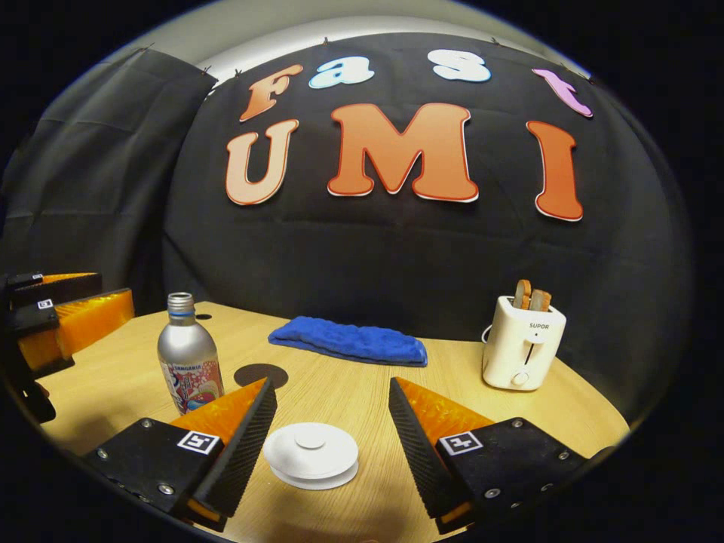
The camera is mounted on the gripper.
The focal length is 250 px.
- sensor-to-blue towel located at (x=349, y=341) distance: 0.520 m
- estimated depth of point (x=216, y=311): 0.676 m
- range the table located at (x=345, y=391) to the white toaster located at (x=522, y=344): 0.311 m
